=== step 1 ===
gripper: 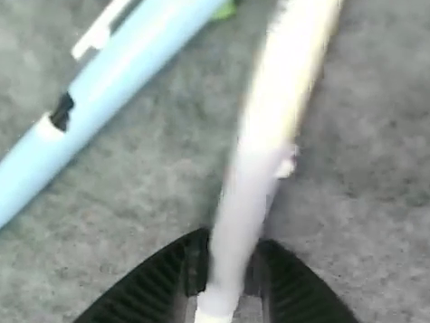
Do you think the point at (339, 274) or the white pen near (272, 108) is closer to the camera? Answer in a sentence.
The white pen near (272, 108) is in front.
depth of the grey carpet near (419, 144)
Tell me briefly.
Approximately 0.099 metres.
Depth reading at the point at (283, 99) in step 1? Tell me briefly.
0.097 metres from the camera.
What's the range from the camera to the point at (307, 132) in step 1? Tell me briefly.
Depth: 0.102 metres.
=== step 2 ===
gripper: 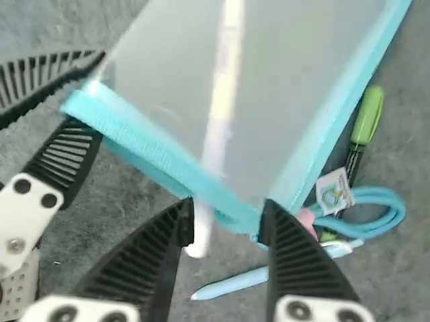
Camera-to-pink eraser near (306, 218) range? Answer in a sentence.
The depth is 0.230 metres.
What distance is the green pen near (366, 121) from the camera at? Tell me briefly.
Around 0.225 metres.
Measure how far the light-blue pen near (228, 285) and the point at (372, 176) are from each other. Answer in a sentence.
It's about 0.145 metres.
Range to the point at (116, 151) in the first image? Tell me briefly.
About 0.111 metres.
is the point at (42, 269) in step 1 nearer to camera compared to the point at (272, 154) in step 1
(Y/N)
N
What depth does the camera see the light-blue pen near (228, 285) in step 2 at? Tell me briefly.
Roughly 0.251 metres.
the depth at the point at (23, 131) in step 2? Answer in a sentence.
The depth is 0.233 metres.
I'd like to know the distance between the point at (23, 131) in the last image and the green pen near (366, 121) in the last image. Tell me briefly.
Roughly 0.259 metres in a straight line.
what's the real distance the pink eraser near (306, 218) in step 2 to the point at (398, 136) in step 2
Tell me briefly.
Approximately 0.095 metres.
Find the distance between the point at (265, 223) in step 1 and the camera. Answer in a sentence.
I'd say 0.114 metres.
